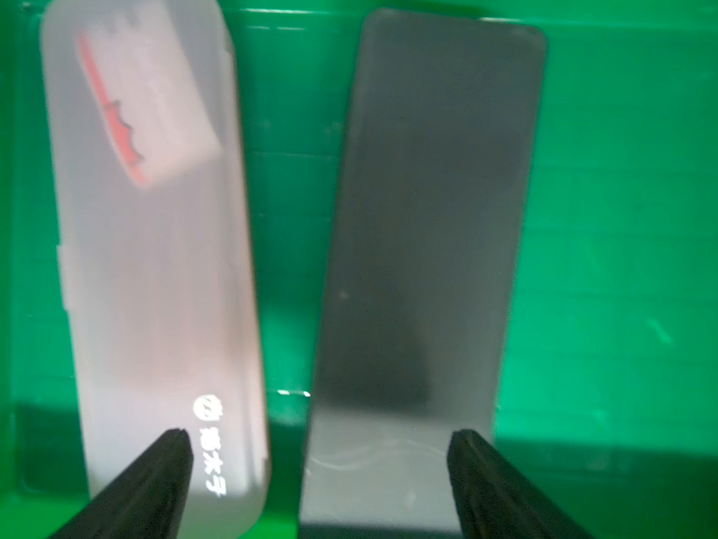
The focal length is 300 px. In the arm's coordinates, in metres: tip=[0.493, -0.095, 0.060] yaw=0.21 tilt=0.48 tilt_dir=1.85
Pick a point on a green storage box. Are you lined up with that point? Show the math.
Green storage box: at (625, 418)
Going straight down, the gripper lands at: (323, 410)
Gap right in the image ≈ 0.133 m
Gap up in the image ≈ -0.011 m
Image right, in the arm's axes = (cos(yaw), sin(yaw)) = (cos(0.21), sin(0.21)) = (0.978, 0.208)
Image up, in the arm's axes = (-sin(yaw), cos(yaw)) = (-0.208, 0.978)
Move = gap right * image right + gap up * image up = 0.133 * (0.978, 0.208) + (-0.011) * (-0.208, 0.978) = (0.132, 0.017) m
Goal = tip + move = (0.493, -0.095) + (0.132, 0.017) = (0.625, -0.078) m
Distance to move = sqrt(0.132^2 + 0.017^2) = 0.133 m
Lined up (within 0.02 m)? 0.133 >= 0.02, so no
